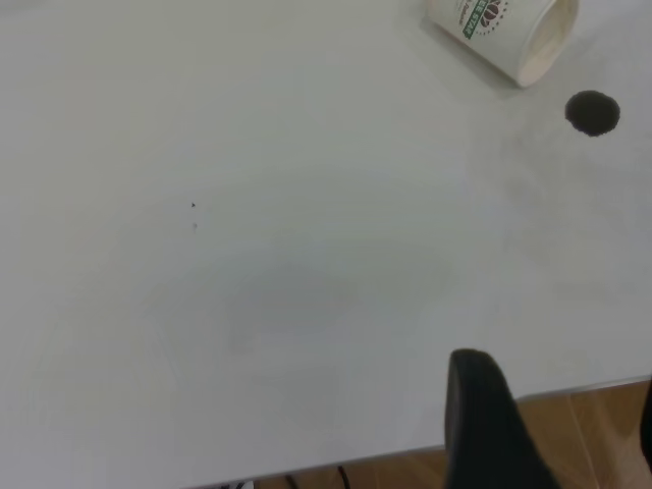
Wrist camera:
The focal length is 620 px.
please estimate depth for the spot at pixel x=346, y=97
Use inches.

It's roughly 23.8 inches from the lens.

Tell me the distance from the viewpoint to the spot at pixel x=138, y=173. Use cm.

Close to 57.5 centimeters.

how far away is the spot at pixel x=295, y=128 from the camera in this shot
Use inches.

Roughly 23.3 inches from the viewpoint.

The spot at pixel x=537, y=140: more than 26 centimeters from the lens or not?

Yes

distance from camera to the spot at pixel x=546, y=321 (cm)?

Approximately 50.4 centimeters.

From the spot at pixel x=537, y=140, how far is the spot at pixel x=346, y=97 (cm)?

Approximately 18.3 centimeters.

